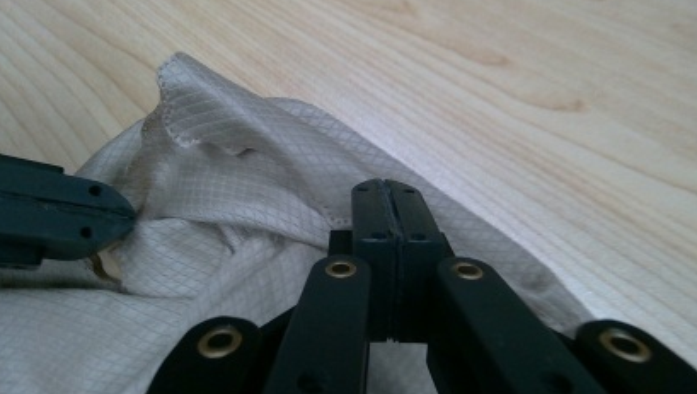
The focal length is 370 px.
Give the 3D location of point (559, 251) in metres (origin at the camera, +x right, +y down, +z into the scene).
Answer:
(0.068, 0.018, 0.118)

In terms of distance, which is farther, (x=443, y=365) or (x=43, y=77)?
(x=43, y=77)

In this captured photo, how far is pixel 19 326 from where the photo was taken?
0.341 feet

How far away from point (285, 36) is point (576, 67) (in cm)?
12.1

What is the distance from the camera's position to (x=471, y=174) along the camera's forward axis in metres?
0.13

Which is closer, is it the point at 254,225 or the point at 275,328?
the point at 275,328

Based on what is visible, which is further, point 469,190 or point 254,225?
point 469,190

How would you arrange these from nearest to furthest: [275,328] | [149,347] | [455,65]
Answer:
[275,328]
[149,347]
[455,65]

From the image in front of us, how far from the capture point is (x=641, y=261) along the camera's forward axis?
0.12 metres

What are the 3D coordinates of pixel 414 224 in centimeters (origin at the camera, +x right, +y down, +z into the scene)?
(1.5, 0.6, 8.1)

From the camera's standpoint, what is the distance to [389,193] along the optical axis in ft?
0.31

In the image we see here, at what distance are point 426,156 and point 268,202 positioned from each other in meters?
0.06

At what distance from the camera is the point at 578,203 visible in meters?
0.12

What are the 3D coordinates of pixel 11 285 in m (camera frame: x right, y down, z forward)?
(-0.115, 0.030, 0.125)

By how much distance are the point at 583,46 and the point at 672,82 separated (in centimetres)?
3.5

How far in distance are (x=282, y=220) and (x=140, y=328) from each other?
47mm

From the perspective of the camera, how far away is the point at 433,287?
73 millimetres

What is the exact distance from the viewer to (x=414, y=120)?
14.1cm

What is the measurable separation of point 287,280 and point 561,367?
0.07 meters

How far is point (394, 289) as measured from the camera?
78mm

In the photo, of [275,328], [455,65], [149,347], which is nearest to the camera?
[275,328]

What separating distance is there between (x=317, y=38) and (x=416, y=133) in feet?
0.21

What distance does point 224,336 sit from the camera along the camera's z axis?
0.06 metres
